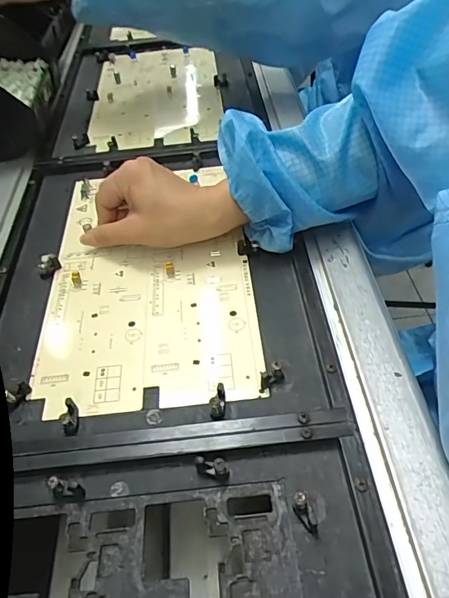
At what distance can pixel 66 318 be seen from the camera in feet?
1.25

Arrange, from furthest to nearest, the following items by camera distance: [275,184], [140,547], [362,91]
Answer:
[275,184] > [362,91] > [140,547]

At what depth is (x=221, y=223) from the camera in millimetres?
398

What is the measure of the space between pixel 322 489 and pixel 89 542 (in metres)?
0.14

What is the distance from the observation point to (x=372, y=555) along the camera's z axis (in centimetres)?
24.7

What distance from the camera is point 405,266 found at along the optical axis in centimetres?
91.5

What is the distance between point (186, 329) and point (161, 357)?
0.03 metres

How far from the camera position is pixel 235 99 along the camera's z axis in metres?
0.63

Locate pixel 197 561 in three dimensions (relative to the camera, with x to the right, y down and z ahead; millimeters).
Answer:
(-20, 199, 353)

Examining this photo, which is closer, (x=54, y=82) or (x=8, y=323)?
(x=8, y=323)

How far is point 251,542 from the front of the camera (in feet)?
0.87

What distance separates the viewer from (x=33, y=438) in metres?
0.31

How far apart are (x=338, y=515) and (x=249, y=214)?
0.23 metres

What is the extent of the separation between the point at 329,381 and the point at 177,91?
477mm

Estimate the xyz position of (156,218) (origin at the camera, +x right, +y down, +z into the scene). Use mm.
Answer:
(-57, -66, 386)

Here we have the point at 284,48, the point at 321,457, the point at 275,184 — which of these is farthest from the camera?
the point at 284,48

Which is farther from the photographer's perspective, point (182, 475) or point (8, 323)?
point (8, 323)

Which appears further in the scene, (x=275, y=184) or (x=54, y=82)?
(x=54, y=82)

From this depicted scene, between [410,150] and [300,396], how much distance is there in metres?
0.19

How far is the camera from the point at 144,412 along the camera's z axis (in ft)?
1.06

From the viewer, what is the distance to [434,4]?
0.32 metres

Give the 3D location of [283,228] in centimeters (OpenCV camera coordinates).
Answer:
(5.0, -6.0, 39.5)

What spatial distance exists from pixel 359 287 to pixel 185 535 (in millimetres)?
239
